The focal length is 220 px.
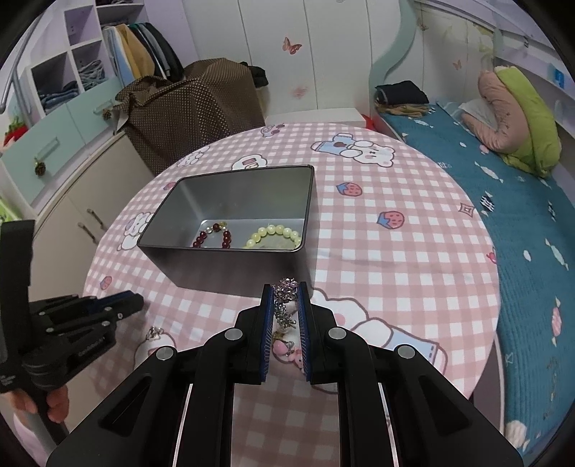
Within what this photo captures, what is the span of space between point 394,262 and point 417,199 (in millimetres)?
100

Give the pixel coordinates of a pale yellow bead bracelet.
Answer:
[275,235]

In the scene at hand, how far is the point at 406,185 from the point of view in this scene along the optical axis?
0.25m

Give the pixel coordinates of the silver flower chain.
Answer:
[281, 303]

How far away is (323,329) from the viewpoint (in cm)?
7.9

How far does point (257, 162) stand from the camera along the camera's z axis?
34.2 centimetres

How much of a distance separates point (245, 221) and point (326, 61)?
4.794 ft

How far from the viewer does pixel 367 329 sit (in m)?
0.15

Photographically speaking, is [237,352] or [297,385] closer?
[237,352]

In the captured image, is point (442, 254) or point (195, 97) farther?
point (195, 97)

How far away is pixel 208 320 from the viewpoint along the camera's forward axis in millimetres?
181

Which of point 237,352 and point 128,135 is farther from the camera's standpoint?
point 128,135

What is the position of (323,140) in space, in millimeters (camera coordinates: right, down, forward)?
(71, -172, 357)

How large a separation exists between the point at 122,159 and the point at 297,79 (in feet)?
3.87

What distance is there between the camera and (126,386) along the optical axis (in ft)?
0.14

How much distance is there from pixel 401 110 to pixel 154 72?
146.2 centimetres

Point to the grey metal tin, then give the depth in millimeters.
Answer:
(230, 266), 152 millimeters

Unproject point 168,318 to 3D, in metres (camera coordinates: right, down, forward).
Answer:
(-0.112, 0.078, 0.187)

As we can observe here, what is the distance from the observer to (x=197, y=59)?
106.8 centimetres

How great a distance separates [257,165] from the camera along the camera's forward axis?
33.5 centimetres

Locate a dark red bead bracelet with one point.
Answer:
(212,237)
